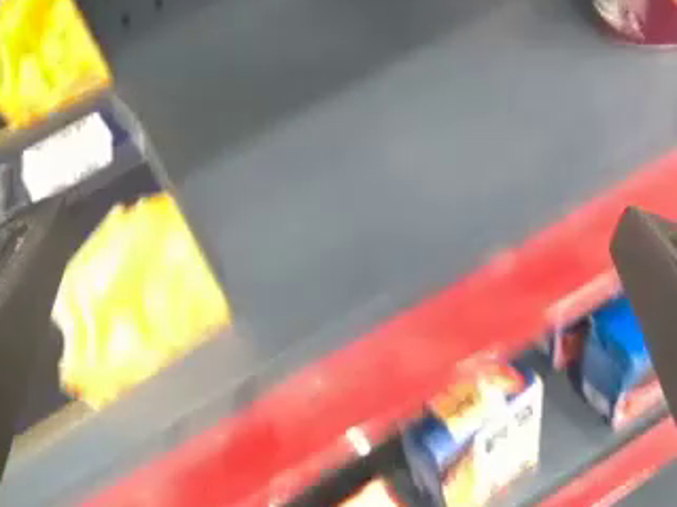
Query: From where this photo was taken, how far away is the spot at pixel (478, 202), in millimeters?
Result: 331 mm.
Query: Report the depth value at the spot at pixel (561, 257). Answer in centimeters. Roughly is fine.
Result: 32 cm.
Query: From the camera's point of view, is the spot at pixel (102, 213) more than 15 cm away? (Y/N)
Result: Y.
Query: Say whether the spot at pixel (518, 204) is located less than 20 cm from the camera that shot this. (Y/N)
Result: N.
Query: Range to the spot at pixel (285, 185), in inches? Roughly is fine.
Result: 14 in.
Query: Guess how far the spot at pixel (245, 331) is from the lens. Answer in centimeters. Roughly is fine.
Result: 30 cm.
